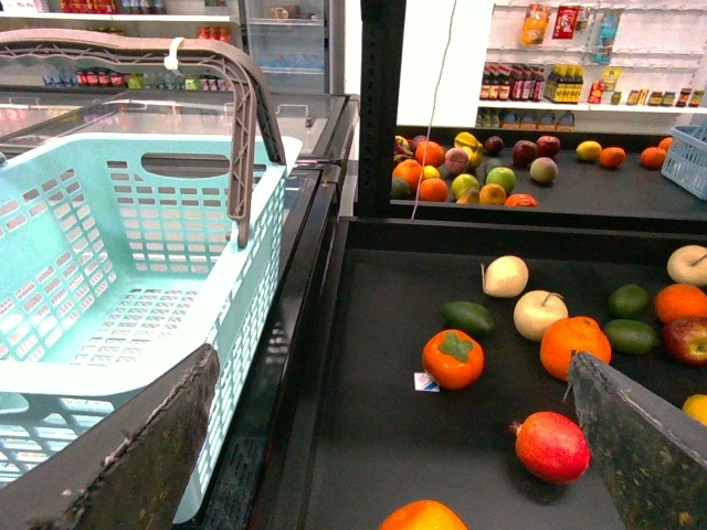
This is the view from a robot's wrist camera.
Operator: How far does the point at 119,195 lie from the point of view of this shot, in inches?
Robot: 20.9
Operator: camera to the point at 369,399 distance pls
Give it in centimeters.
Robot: 61.6
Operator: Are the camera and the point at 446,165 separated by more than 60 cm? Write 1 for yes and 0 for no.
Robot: 1
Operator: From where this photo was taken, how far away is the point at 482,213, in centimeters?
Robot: 101.7
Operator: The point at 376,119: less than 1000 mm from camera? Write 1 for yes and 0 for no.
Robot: 1
